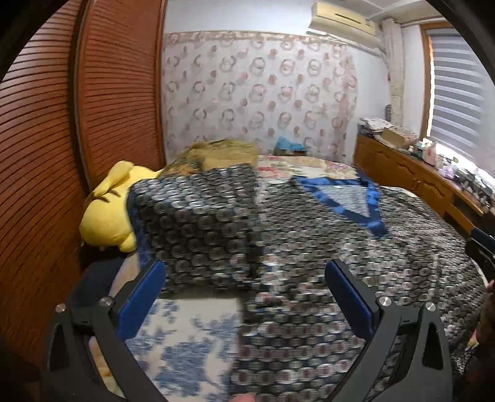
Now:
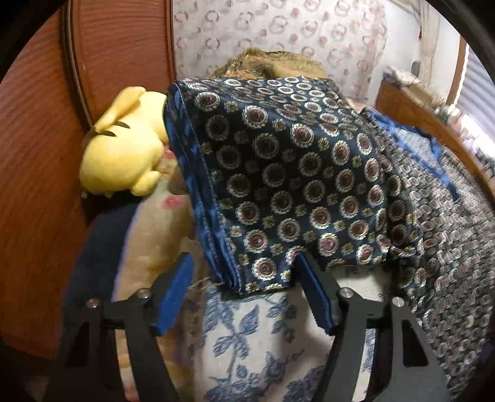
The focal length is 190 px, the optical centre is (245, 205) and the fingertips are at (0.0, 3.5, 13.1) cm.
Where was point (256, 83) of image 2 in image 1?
[182, 180]
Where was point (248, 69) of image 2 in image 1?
[188, 163]
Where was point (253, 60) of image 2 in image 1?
[194, 154]
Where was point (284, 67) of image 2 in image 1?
[214, 158]
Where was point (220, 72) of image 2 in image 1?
[167, 169]
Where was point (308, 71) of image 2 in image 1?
[234, 157]
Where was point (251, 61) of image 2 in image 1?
[192, 155]
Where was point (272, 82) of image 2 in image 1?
[193, 177]
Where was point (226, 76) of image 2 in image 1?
[168, 174]
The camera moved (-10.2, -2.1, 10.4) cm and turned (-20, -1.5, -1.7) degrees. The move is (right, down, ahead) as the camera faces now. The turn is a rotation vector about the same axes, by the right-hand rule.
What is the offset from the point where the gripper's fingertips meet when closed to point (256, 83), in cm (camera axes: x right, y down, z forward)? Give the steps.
Match in image 1: (182, 180)
Lens distortion: too large to triangulate
Depth ≈ 13.8 cm
Right of the camera ≈ 0.9 cm
Down from the camera ≈ -10.3 cm
Offset = (right, down, depth) - fingertips = (0.9, -10.3, 13.8) - (0.0, 3.5, 13.1) = (0.9, -13.8, 0.7) cm
Between the fingers? no
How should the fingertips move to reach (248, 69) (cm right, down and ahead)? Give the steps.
Match in image 1: (188, 163)
Lens distortion: too large to triangulate
Depth ≈ 20.6 cm
Right of the camera ≈ 0.4 cm
Down from the camera ≈ -18.0 cm
Offset = (right, down, depth) - fingertips = (0.4, -18.0, 20.6) - (0.0, 3.5, 13.1) = (0.4, -21.5, 7.5) cm
Between the fingers? no
